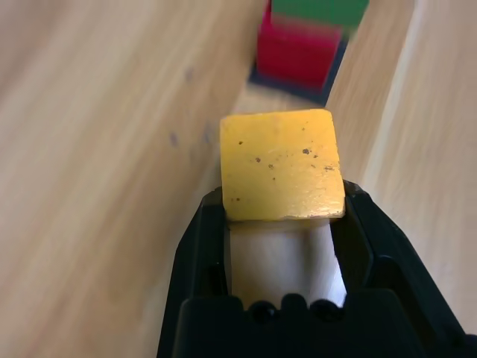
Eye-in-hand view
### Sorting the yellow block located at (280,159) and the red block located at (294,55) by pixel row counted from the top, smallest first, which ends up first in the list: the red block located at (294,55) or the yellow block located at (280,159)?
the red block

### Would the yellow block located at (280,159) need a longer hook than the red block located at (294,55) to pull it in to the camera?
no

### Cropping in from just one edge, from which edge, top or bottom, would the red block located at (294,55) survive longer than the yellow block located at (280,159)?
bottom

